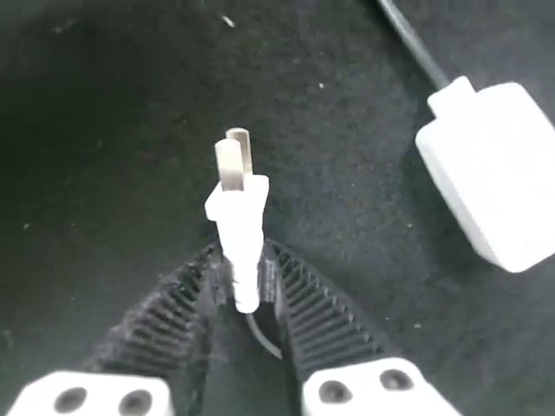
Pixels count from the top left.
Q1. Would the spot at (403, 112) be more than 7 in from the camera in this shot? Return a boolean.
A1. false

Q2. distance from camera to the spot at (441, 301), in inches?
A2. The spot at (441, 301) sits about 5.3 in away.

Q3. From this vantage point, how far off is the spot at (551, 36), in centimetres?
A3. About 12.1 cm from the camera.

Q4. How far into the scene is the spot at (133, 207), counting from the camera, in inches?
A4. Close to 4.9 in.

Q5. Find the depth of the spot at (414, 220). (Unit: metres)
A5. Approximately 0.130 m.

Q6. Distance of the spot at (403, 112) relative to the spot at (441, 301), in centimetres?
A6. My estimate is 6.6 cm.

